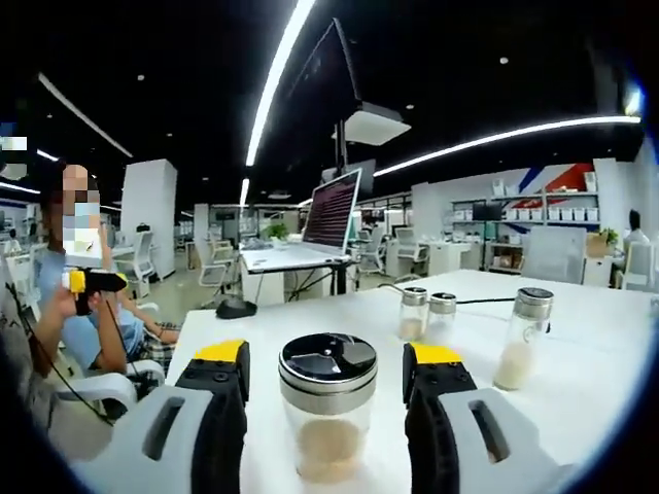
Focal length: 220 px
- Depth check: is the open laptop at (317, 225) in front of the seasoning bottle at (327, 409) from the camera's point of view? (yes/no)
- No
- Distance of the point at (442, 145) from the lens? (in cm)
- 362.3 centimetres
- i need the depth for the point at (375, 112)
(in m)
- 2.553 metres
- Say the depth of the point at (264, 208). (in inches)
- 207.2 inches
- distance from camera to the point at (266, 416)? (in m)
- 0.169 metres
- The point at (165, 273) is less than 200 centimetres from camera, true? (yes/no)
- No
